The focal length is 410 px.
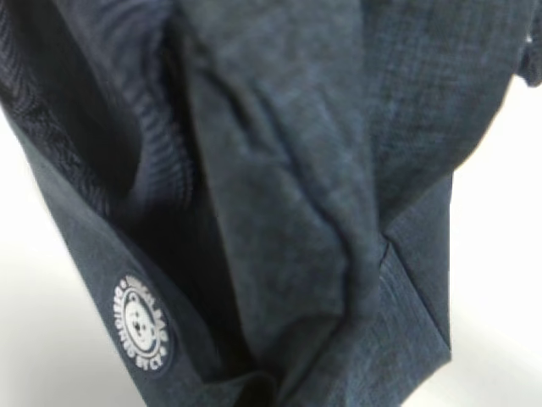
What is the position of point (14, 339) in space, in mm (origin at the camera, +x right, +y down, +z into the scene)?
(-135, 77, 219)

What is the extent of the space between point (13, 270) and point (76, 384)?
0.072 meters

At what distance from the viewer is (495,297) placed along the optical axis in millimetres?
248

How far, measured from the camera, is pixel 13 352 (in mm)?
217

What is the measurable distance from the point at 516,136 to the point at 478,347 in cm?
14.9

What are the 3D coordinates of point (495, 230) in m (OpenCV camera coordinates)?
(0.141, 0.024, 0.265)

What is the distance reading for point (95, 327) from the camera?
0.735 feet

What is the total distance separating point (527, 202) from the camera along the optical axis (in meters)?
0.275

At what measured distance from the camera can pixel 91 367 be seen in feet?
0.713

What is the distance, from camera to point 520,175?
0.283 m

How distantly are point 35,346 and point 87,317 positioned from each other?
0.093 feet

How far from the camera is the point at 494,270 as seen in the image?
254 millimetres

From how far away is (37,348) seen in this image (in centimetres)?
21.9

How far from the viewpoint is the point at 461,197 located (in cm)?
27.3

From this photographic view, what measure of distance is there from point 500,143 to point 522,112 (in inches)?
1.41

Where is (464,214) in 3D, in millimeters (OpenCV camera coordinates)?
(123, 14, 269)

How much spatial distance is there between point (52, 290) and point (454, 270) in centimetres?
23.2

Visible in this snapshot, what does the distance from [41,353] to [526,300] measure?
0.896 feet
